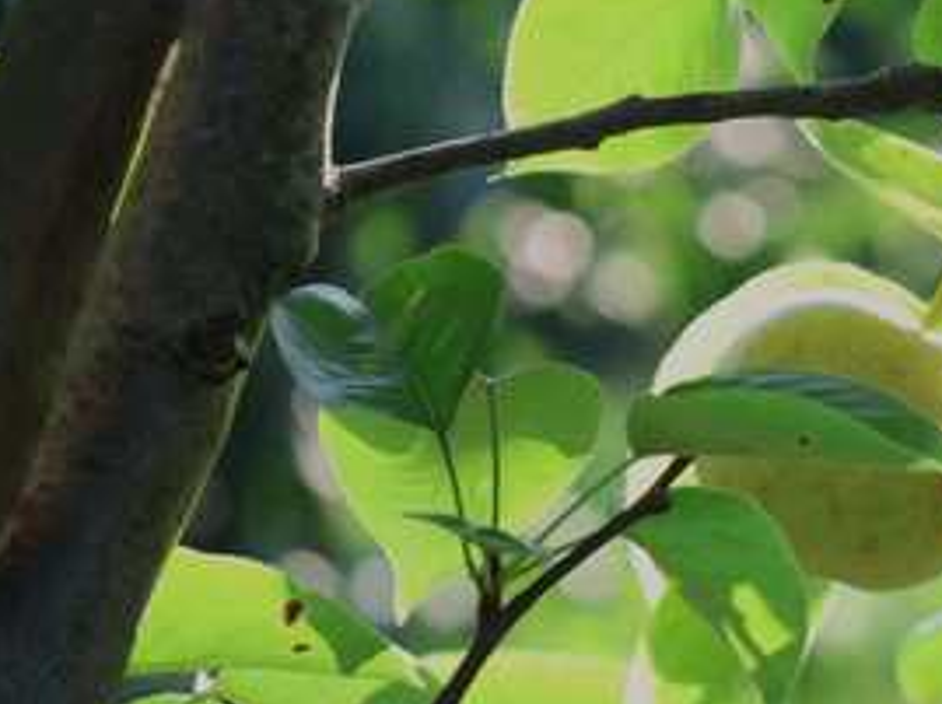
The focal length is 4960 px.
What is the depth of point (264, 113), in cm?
86.9
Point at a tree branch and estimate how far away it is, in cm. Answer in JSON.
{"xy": [705, 110], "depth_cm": 88.1}
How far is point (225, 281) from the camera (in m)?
0.868
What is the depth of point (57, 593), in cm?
86.5
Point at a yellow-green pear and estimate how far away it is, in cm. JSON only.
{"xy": [835, 492], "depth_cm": 98.1}
